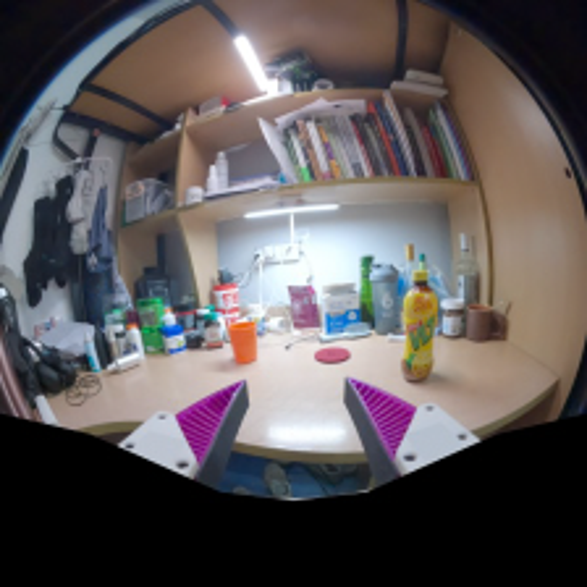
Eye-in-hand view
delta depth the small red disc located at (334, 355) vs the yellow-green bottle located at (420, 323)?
216 millimeters

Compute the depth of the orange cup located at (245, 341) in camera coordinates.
551 millimeters

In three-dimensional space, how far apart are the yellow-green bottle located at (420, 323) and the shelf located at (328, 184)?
444 millimeters

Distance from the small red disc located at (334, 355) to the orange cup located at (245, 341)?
227 millimeters

